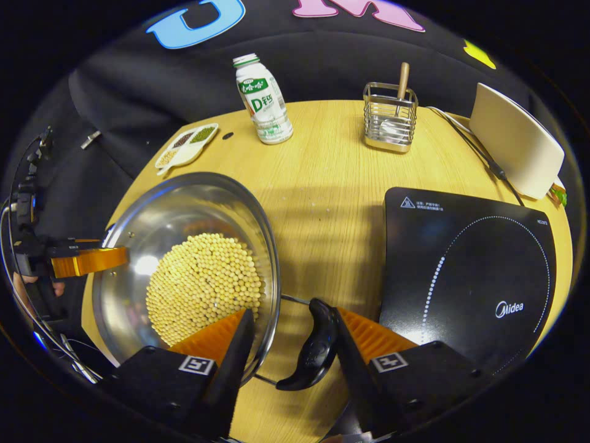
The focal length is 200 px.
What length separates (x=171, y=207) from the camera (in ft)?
0.70

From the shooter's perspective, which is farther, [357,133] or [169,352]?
[357,133]

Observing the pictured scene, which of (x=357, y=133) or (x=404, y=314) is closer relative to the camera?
(x=404, y=314)

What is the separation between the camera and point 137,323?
0.520 ft

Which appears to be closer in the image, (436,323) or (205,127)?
(436,323)

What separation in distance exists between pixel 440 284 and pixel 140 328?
1.068ft

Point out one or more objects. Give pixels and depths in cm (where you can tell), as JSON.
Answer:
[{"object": "pot", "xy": [184, 203], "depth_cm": 21.1}, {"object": "induction cooktop", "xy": [467, 259]}]

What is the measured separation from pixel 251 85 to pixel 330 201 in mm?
233

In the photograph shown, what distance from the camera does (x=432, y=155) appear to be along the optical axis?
0.25 metres

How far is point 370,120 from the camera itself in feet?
0.80

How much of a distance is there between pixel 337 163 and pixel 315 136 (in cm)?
9.6

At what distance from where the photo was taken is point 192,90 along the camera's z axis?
0.44 metres

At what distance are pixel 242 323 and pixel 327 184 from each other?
21.4cm

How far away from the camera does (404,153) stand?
0.862 feet

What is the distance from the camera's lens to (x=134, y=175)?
63.3 cm

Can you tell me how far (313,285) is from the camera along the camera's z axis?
7.46 inches

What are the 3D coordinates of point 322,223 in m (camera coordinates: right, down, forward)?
(0.033, 0.003, 0.228)

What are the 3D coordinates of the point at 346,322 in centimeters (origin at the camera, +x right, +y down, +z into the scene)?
(3.4, 7.4, 11.1)
